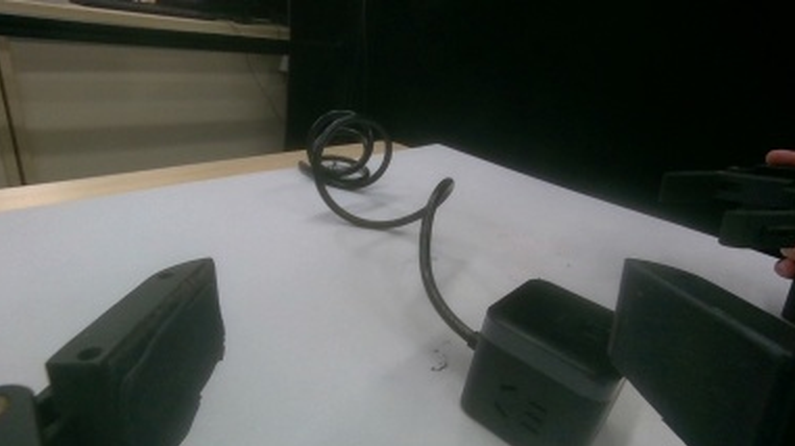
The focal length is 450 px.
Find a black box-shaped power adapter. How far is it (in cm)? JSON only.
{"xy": [543, 384], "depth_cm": 18.8}
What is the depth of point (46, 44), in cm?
116.7
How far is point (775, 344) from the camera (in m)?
0.061
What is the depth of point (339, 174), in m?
0.469
